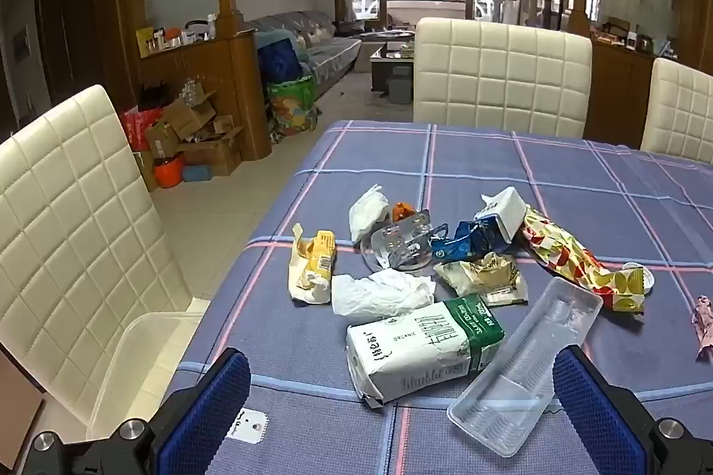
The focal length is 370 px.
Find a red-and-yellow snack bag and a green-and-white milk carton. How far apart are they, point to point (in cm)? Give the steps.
Red-and-yellow snack bag: pixel (579, 260), depth ≈ 32.9 cm
Green-and-white milk carton: pixel (423, 349), depth ≈ 23.8 cm
Offset across the image ≈ 16.7 cm
Depth offset = 32.9 - 23.8 = 9.1 cm
Straight-line distance = √(offset across the image² + depth offset²) = √(16.7² + 9.1²) = 19.0 cm
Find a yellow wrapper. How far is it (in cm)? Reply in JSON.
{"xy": [313, 266], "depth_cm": 32.9}
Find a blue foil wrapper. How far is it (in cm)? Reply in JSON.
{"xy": [471, 239], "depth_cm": 33.2}
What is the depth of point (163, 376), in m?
0.546
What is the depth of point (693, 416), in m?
0.214
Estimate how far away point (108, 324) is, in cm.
47.7
